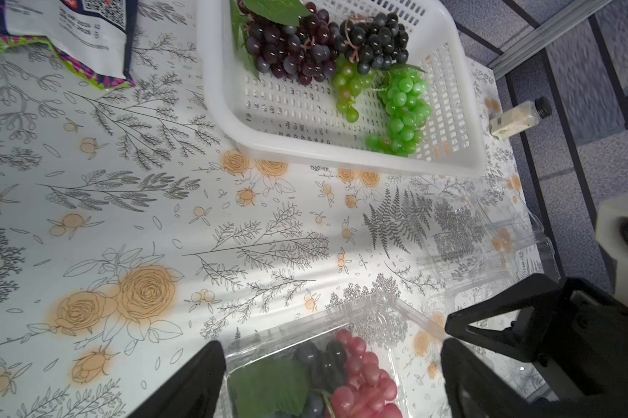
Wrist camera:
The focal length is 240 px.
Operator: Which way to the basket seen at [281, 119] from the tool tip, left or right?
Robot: The answer is left.
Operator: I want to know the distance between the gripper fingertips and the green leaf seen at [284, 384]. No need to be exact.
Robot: Close to 138 mm.
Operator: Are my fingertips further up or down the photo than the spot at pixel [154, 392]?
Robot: In the photo, the fingertips appear further up.
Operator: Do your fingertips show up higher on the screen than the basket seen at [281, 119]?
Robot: No.
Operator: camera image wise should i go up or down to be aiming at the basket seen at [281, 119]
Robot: Should be up.
